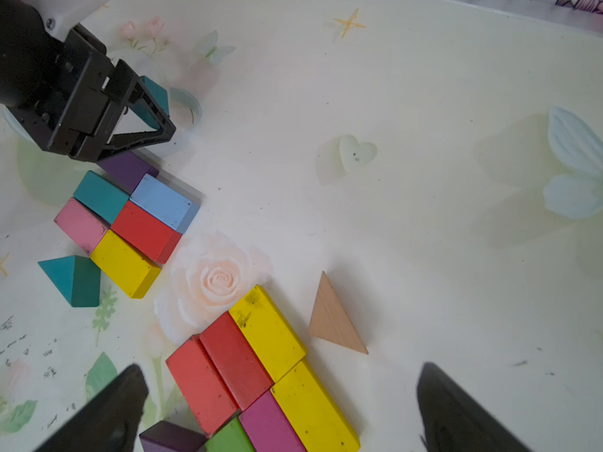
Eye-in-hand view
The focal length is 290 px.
How far back from the lens is the teal block at 73,272, in cm?

Close to 24.9 centimeters.

Does the tan triangle lie left or right of the jaws?

Right.

how far till the fingertips are even with the tan triangle
Give it in cm.

About 8.1 centimeters, forward only.

How far is the purple brick at 126,167 laterally from where the fingertips are, in cm?

Just about 15.1 centimeters to the left.

would 40 centimeters of forward travel leave the gripper short of the purple brick at 126,167
Reply YES or NO.

NO.

